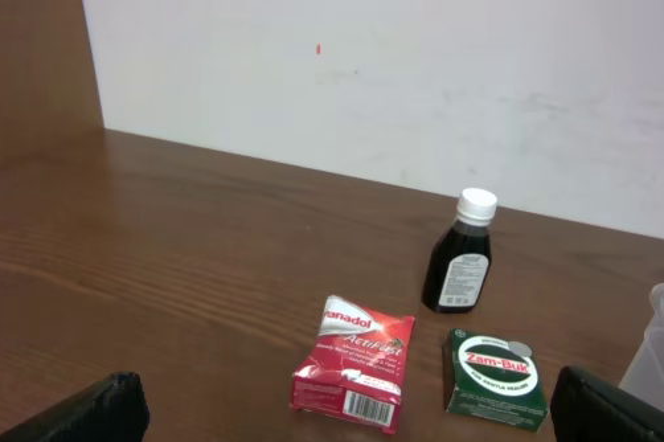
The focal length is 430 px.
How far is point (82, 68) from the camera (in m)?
0.639
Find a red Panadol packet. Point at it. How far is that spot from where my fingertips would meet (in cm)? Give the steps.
Where the fingertips would meet: at (335, 391), depth ≈ 9.5 cm
Red Panadol packet: at (349, 376), depth ≈ 26.7 cm
Ahead = object depth - fingertip depth = 26.7 - 9.5 = 17.2 cm
Right of the fingertips ≈ 0.7 cm
Down from the fingertips ≈ 5.2 cm
Distance = √(ahead² + right² + down²) = √(17.2² + 0.7² + 5.2²) = 18.0 cm
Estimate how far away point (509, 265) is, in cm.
47.0
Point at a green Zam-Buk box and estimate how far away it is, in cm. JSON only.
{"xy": [492, 385], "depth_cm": 28.6}
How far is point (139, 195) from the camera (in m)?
0.521
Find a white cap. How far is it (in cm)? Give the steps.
Location: (478, 200)
Edge pixels: (458, 202), (494, 211)
Size in the image = √((494 - 458)² + (211 - 202)²) = 37 px
Actual size ≈ 2.8 cm
Depth = focal length · actual size / size in the image = 430 · 2.8 / 37 = 32.5 cm
